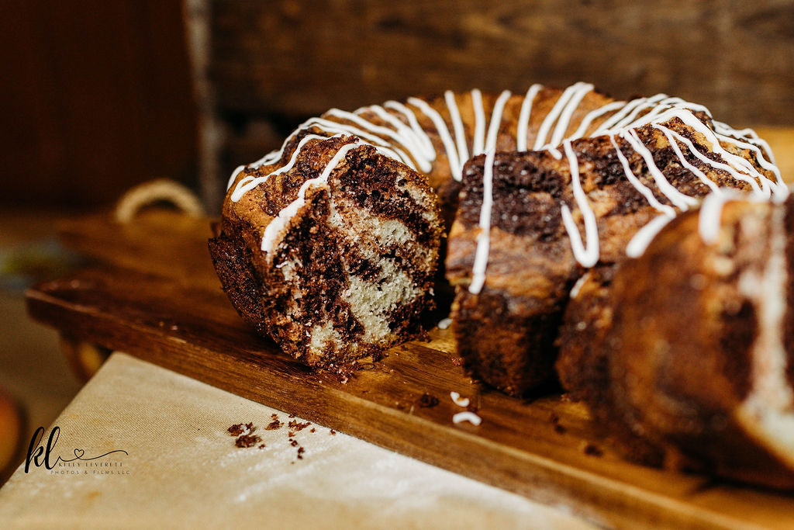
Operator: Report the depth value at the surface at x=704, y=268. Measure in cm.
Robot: 30 cm.
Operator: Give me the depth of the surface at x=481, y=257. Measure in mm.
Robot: 355 mm.
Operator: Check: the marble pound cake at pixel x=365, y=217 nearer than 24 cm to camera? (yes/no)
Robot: No.
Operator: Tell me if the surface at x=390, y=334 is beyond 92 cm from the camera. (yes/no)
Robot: No.
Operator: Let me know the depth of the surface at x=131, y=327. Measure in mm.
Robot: 457 mm.
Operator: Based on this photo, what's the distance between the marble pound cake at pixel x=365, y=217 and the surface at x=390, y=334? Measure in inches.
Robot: 2 in.
